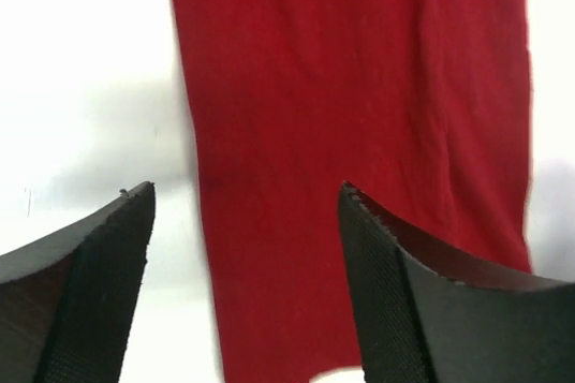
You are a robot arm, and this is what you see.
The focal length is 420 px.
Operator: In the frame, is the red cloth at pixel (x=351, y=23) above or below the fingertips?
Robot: In the frame, the red cloth at pixel (x=351, y=23) is above the fingertips.
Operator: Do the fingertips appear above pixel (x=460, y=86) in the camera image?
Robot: No.
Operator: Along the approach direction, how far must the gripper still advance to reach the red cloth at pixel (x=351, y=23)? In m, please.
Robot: Around 0.117m forward.
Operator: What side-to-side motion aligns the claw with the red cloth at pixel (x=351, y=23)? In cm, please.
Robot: Estimate: 5.6cm right.
